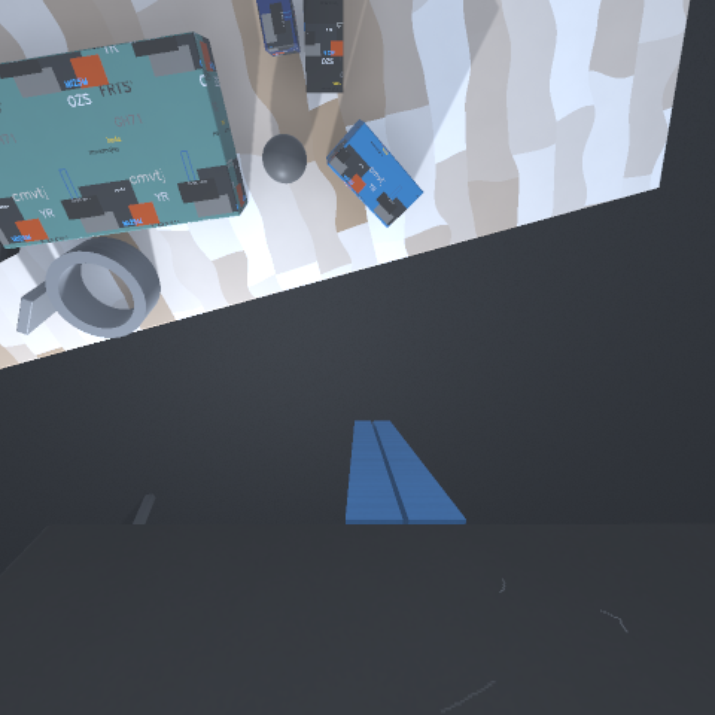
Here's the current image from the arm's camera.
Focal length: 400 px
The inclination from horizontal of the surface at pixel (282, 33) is 0 degrees.
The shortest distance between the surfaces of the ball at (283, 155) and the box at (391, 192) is 19 millimeters.
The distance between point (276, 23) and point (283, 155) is 94 millimeters.
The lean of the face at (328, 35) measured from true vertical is 90 degrees.
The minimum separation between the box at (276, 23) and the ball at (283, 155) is 59 millimeters.
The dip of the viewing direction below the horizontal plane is 56 degrees.
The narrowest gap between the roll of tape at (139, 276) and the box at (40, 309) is 6 millimeters.
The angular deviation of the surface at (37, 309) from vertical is 1 degree.
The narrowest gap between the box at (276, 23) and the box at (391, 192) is 74 millimeters.
